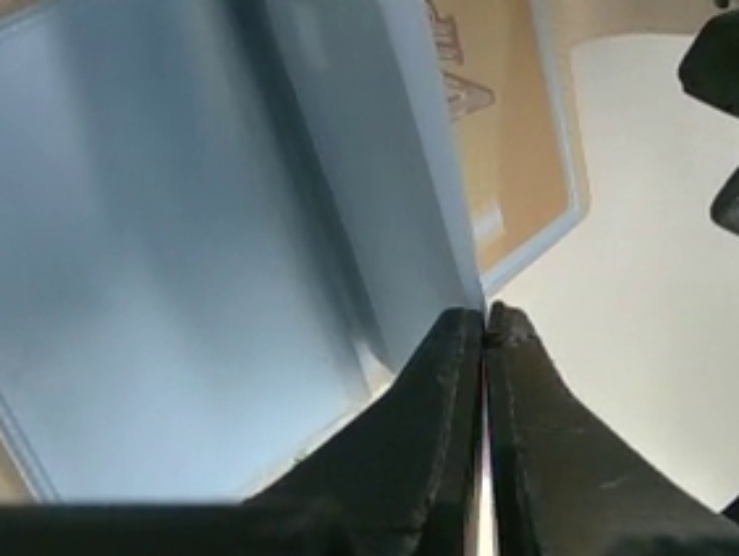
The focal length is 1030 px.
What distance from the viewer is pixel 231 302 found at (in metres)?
0.182

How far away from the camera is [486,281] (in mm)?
225

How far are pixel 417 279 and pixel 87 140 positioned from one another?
61 mm

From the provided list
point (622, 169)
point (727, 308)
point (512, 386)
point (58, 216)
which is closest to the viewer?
point (512, 386)

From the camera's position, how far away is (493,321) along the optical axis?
139 millimetres

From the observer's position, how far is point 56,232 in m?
0.159

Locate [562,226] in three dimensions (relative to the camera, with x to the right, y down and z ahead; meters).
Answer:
(0.046, -0.012, 0.242)

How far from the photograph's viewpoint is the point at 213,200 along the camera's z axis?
0.175 meters

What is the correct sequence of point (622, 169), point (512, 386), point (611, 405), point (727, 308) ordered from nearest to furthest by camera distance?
point (512, 386) < point (622, 169) < point (611, 405) < point (727, 308)

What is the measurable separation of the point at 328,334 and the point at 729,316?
17.2 centimetres

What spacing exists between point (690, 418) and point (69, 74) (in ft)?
0.750

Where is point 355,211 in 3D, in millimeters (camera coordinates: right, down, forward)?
(-2, -12, 187)

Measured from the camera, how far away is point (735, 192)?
0.424 ft

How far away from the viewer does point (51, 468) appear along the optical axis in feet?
0.552

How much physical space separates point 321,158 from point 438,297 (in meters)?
0.033

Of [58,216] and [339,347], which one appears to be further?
[339,347]

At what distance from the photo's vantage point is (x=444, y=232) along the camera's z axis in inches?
6.68

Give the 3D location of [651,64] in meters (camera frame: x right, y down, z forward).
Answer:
(0.074, -0.056, 0.259)

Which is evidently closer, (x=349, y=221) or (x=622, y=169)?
(x=349, y=221)

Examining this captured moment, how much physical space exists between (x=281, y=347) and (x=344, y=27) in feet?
0.203

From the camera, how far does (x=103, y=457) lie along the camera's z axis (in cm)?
17.3

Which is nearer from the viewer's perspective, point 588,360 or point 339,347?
point 339,347

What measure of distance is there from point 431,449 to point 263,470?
0.108 meters
